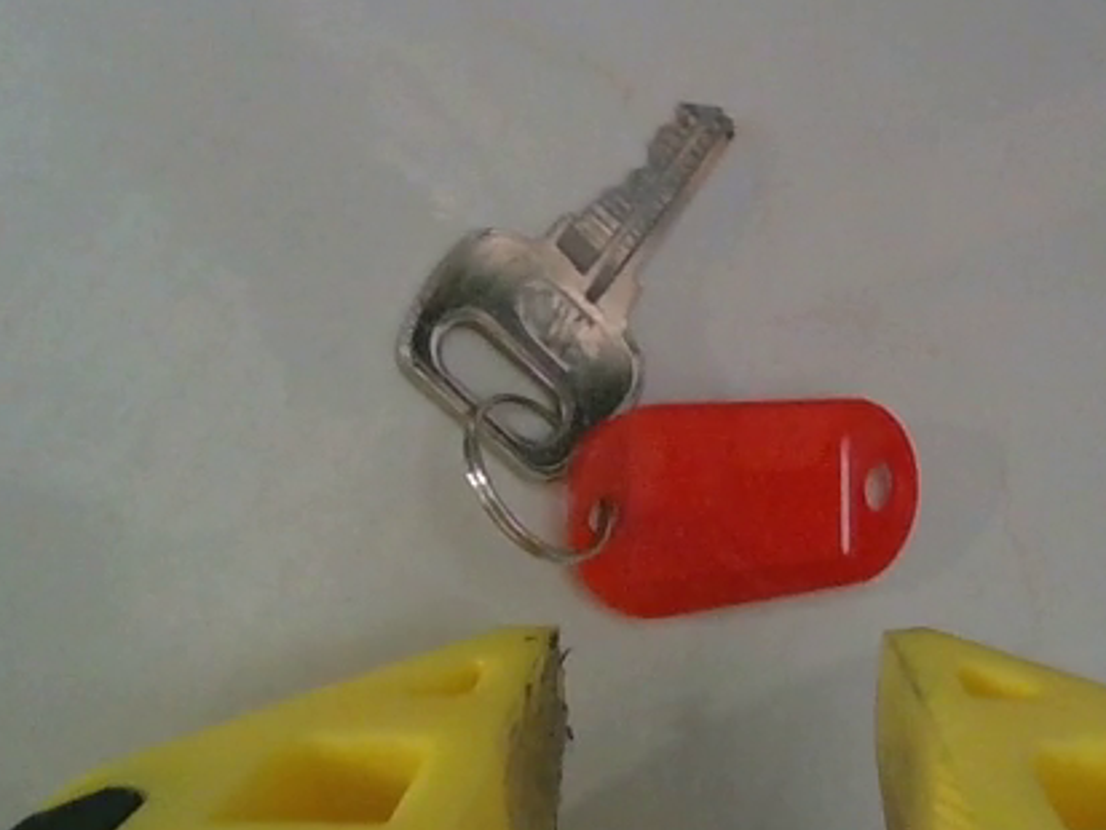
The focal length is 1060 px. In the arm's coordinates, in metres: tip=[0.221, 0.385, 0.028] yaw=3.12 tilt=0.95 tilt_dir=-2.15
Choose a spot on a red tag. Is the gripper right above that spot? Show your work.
Red tag: at (748, 502)
Going straight down, the gripper lands at: (626, 666)
Offset right in the picture ≈ 0.011 m
Offset up in the picture ≈ 0.016 m
Picture right, in the arm's axes = (cos(yaw), sin(yaw)) = (cos(3.12), sin(3.12)) = (-1.000, 0.022)
Picture up, in the arm's axes = (-sin(yaw), cos(yaw)) = (-0.022, -1.000)
Move = offset right × picture right + offset up × picture up = 0.011 × (-1.000, 0.022) + 0.016 × (-0.022, -1.000) = (-0.011, -0.016) m
New position = tip + move = (0.221, 0.385) + (-0.011, -0.016) = (0.210, 0.369) m
Length of the move = √((-0.011)² + (-0.016)²) = 0.019 m
Lined up (within 0.02 m)? 0.019 < 0.02, so yes
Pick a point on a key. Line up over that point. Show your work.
Key: at (553, 301)
Going straight down, the gripper lands at: (626, 666)
Offset right in the picture ≈ -0.011 m
Offset up in the picture ≈ 0.036 m
Picture right, in the arm's axes = (cos(yaw), sin(yaw)) = (cos(3.12), sin(3.12)) = (-1.000, 0.022)
Picture up, in the arm's axes = (-sin(yaw), cos(yaw)) = (-0.022, -1.000)
Move = offset right × picture right + offset up × picture up = -0.011 × (-1.000, 0.022) + 0.036 × (-0.022, -1.000) = (0.010, -0.036) m
New position = tip + move = (0.221, 0.385) + (0.010, -0.036) = (0.231, 0.349) m
Length of the move = √(0.010² + (-0.036)²) = 0.037 m
Lined up to begin with (within 0.02 m)? 0.037 ≥ 0.02, so no
